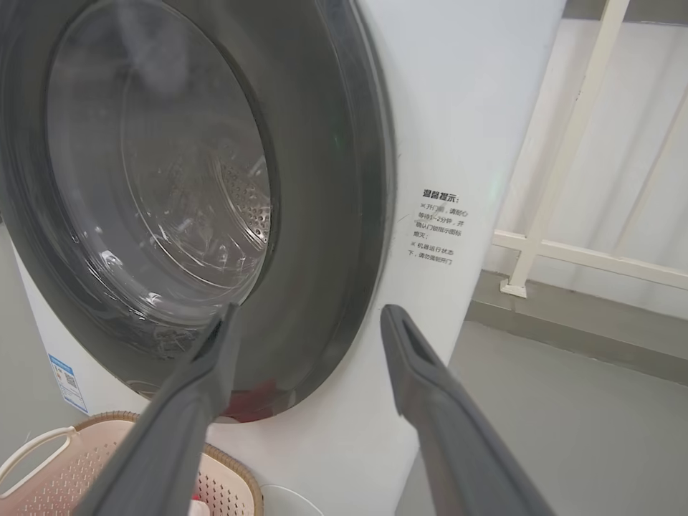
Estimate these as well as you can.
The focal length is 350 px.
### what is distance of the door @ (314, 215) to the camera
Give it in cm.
About 23.5 cm from the camera.

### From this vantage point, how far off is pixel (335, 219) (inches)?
I'd say 8.9 in.

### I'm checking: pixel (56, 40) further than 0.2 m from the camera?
Yes.

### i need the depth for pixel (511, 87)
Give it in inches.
Approximately 8.2 in.

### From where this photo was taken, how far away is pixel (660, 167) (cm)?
It's about 99.3 cm away.

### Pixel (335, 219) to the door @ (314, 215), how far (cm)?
Around 1.7 cm, point to point.

